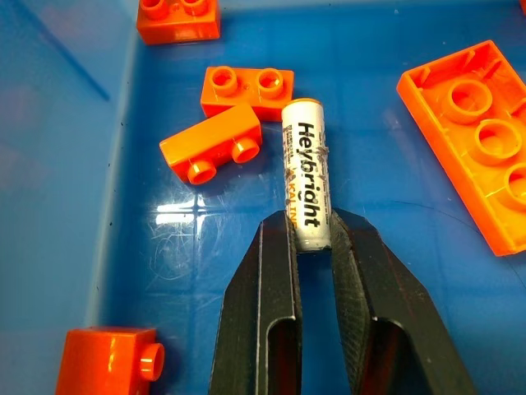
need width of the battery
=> 0.014 meters
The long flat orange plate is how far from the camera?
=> 0.102 meters
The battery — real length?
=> 0.049 meters
